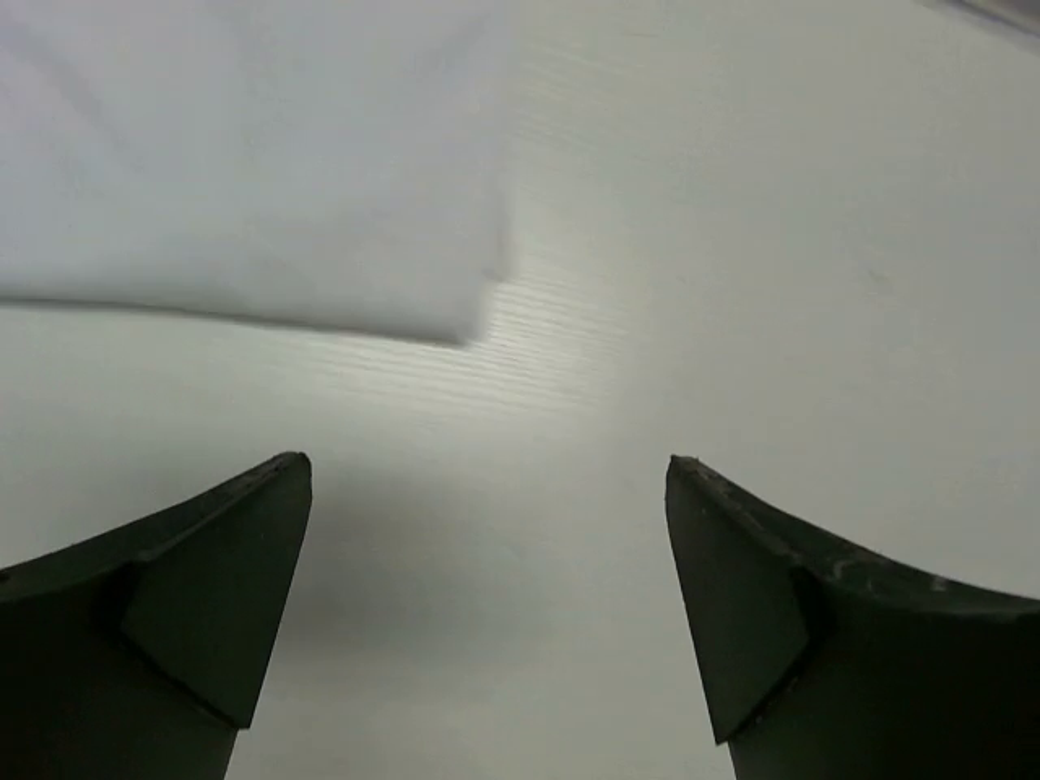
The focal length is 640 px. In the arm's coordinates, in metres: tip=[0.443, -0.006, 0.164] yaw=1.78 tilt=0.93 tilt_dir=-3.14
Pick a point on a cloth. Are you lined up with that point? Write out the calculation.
Cloth: pixel (286, 161)
Where the gripper would land if it went straight down: (414, 436)
Error right in the image ≈ -0.056 m
Error up in the image ≈ 0.121 m
Image right, in the arm's axes = (cos(yaw), sin(yaw)) = (cos(1.78), sin(1.78)) = (-0.208, 0.978)
Image up, in the arm's axes = (-sin(yaw), cos(yaw)) = (-0.978, -0.208)
Move = error right × image right + error up × image up = -0.056 × (-0.208, 0.978) + 0.121 × (-0.978, -0.208) = (-0.107, -0.080) m
Target = tip + move = (0.443, -0.006) + (-0.107, -0.080) = (0.336, -0.086) m
Distance to move = √((-0.107)² + (-0.080)²) = 0.134 m
Lined up (within 0.02 m)? 0.134 ≥ 0.02, so no
